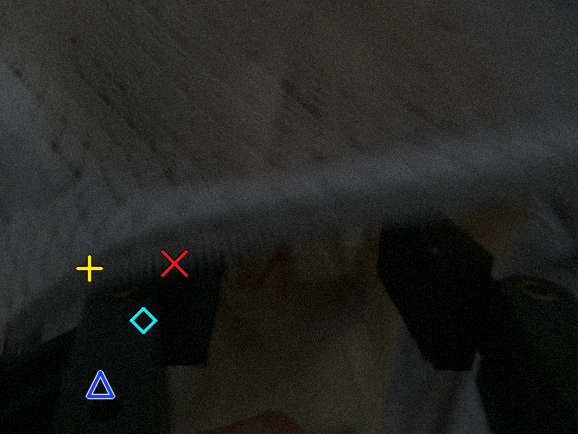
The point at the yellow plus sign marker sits 2.8 in from the camera.
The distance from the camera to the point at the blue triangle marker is 2.0 in.
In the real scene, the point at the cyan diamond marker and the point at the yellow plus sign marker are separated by 0.7 in, point to point.
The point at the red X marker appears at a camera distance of 2.9 in.
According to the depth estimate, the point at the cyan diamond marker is 2.5 in from the camera.
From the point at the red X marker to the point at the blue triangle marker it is 1.1 in.
